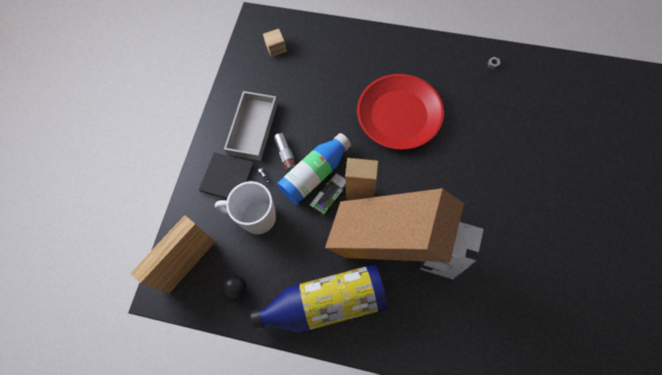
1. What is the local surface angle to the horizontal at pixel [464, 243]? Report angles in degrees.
About 0 deg
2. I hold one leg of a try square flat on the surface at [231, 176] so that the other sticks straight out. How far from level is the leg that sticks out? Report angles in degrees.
About 90 deg
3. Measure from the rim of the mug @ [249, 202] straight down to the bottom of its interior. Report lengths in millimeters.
About 74 millimeters
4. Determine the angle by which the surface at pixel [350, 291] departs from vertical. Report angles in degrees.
About 89 deg
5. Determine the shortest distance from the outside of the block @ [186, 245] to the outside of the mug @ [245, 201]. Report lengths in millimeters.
About 40 millimeters
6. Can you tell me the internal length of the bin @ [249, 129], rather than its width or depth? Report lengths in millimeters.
About 118 millimeters
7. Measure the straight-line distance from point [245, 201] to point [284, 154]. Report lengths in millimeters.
About 109 millimeters
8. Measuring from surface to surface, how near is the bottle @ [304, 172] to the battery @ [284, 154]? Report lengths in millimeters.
About 7 millimeters
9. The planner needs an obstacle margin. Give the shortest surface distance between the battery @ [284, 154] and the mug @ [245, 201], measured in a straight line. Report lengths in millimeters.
About 63 millimeters
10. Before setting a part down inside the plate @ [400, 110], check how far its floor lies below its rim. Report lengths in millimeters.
About 14 millimeters
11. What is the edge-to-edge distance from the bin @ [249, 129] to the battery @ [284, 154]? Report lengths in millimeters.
About 15 millimeters
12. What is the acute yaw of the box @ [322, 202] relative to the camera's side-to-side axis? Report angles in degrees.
About 53 deg
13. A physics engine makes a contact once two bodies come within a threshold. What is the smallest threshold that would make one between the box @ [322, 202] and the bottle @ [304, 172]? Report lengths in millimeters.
About 6 millimeters
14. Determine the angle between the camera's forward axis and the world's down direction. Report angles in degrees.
About 21 deg
